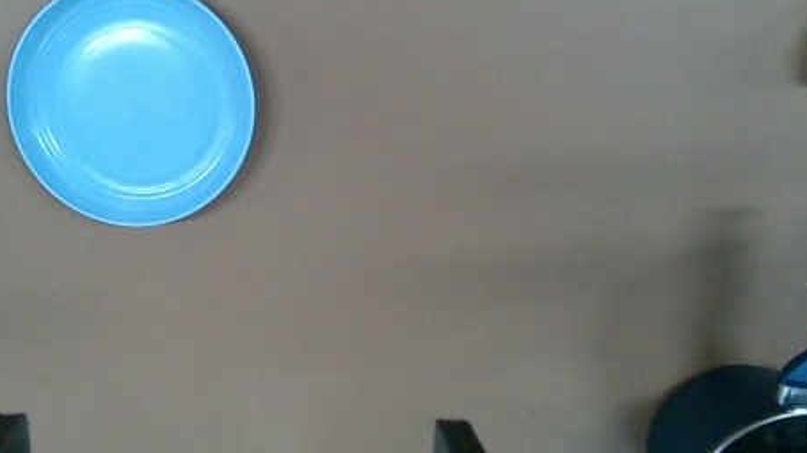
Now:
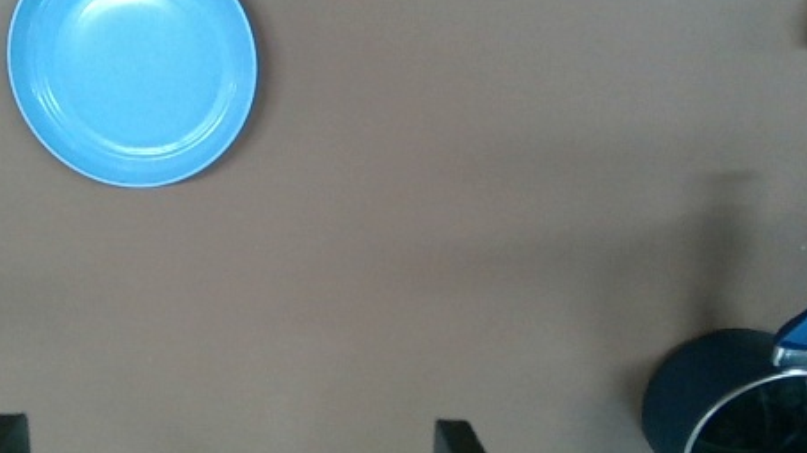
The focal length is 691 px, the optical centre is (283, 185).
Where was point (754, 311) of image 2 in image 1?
[758, 348]
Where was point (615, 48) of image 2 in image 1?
[612, 86]
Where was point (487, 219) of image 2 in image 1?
[487, 256]
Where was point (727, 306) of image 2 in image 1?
[731, 343]
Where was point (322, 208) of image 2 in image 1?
[321, 246]
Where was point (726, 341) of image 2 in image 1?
[730, 378]
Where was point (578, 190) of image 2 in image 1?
[578, 227]
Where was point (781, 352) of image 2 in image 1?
[786, 390]
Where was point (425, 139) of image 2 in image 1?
[424, 176]
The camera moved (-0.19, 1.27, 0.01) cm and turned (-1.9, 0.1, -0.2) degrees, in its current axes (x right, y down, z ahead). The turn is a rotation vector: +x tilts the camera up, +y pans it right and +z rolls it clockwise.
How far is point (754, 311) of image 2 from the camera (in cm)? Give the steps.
In image 1: (758, 348)
Lens distortion: small
Without the rotation = (758, 348) rotated by (1.9, -0.1, 0.2) degrees = (752, 325)
Disparity in y = 325 − 311 = 14 px
Pixels from centre = 325 − 185 = 140 px
Depth = (focal length × move down − pixels from centre × move ahead) ÷ disparity = (691 × 1.27 − 140 × 0.01) ÷ 14 = (877.57 − 1.4) ÷ 14 = 876.17 ÷ 14 = 62.6 cm
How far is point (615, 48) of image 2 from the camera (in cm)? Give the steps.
In image 1: (612, 86)
Lens distortion: small
Without the rotation = (612, 86) rotated by (1.9, -0.1, 0.2) degrees = (613, 64)
Disparity in y = 64 − 48 = 16 px
Pixels from centre = 64 − 185 = -121 px
Depth = (focal length × move down − pixels from centre × move ahead) ÷ disparity = (691 × 1.27 − (-121) × 0.01) ÷ 16 = (877.57 − (-1.21)) ÷ 16 = 878.78 ÷ 16 = 54.9 cm
